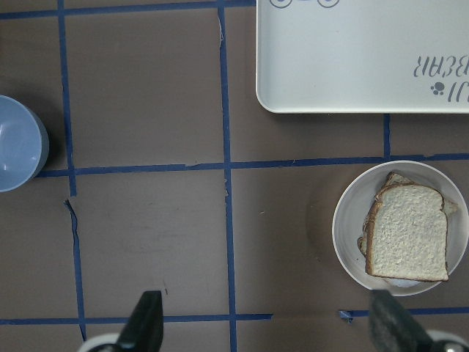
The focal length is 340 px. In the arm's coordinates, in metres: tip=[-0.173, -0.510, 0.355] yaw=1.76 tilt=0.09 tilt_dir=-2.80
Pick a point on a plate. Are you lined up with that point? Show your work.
Plate: at (355, 202)
Where the gripper would land: (250, 208)
Offset right in the picture ≈ 0.158 m
Offset up in the picture ≈ 0.008 m
Picture right, in the arm's axes = (cos(yaw), sin(yaw)) = (cos(1.76), sin(1.76)) = (-0.188, 0.982)
Picture up, in the arm's axes = (-sin(yaw), cos(yaw)) = (-0.982, -0.188)
Move = offset right × picture right + offset up × picture up = 0.158 × (-0.188, 0.982) + 0.008 × (-0.982, -0.188) = (-0.038, 0.154) m
Goal = tip + move = (-0.173, -0.510) + (-0.038, 0.154) = (-0.211, -0.356) m
Distance to move = √((-0.038)² + 0.154²) = 0.159 m
Lined up (within 0.02 m)? 0.159 ≥ 0.02, so no
